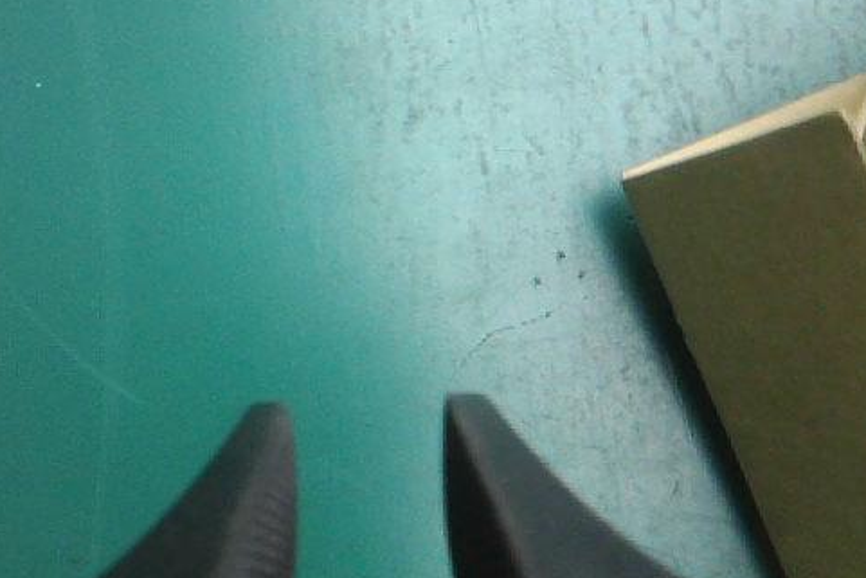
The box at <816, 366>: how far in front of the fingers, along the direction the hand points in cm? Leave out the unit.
14.0
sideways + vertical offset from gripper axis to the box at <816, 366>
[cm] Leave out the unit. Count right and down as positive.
(+14.0, +6.4)
